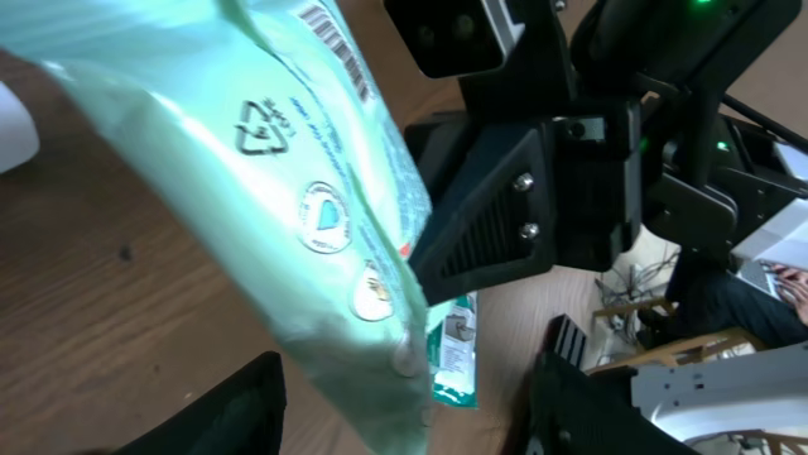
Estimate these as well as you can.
How far is the pale green wipes packet at (222, 89) laterally from where the fingertips are? Answer: 0.027 metres left, more or less.
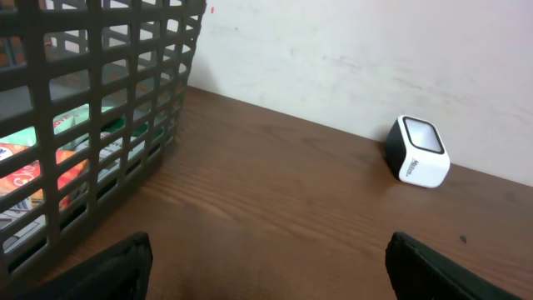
How far is the grey basket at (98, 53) laterally from where the fingertips are? Answer: 0.103 metres left, more or less.
